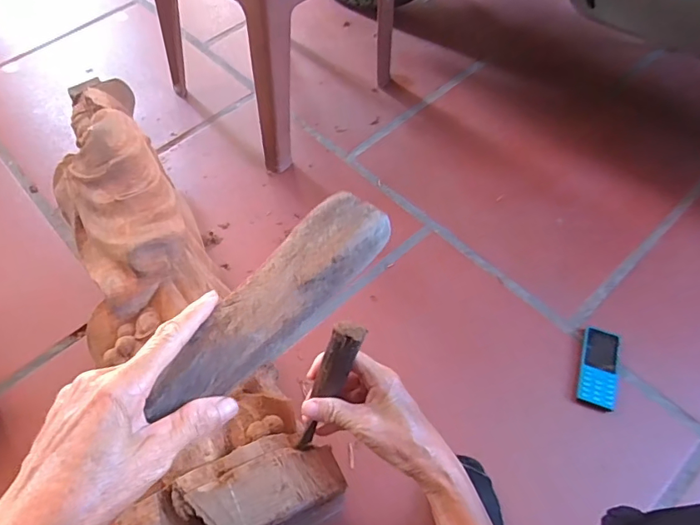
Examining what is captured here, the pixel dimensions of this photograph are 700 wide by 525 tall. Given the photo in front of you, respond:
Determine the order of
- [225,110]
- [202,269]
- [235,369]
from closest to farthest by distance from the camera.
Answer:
1. [235,369]
2. [202,269]
3. [225,110]

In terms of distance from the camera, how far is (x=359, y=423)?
400mm

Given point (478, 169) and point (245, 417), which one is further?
point (478, 169)

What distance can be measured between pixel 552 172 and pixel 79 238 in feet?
2.887

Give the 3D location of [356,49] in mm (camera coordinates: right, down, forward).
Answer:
(12, -516, 1191)

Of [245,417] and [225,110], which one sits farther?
[225,110]

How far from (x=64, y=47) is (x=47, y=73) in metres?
0.113

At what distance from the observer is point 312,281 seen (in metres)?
0.321

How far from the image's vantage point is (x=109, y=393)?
247 millimetres

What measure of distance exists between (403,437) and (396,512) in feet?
0.945

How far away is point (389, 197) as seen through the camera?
0.961 meters

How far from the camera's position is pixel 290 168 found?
0.979 meters

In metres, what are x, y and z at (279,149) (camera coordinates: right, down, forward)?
(-0.139, -0.218, 0.929)

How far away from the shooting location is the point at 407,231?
0.929 m

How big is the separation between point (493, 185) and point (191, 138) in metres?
0.638

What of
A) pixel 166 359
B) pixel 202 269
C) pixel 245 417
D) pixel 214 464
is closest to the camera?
pixel 166 359

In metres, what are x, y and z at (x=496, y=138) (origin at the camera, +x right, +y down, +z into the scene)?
(0.312, -0.267, 1.080)

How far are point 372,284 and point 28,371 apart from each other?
59.1 cm

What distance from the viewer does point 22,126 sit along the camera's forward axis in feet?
3.357

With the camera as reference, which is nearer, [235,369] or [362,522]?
[235,369]

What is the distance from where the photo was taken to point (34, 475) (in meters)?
0.226

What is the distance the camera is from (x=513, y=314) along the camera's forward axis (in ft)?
2.704

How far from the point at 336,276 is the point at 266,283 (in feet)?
0.155
